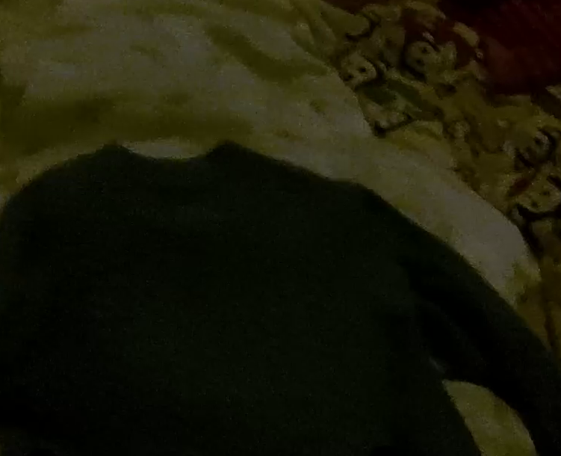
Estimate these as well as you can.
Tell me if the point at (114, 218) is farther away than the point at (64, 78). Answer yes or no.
No
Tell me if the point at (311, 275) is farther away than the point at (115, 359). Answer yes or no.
Yes
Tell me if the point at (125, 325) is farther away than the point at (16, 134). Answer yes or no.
No
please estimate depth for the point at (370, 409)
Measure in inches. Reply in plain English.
The point at (370, 409) lies at roughly 13.9 inches from the camera.
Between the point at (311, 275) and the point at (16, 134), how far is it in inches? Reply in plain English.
A string stretched from the point at (16, 134) to the point at (311, 275) would measure 11.0 inches.
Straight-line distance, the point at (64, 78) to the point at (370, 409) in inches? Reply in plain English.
Taking depth into account, the point at (64, 78) and the point at (370, 409) are 14.5 inches apart.
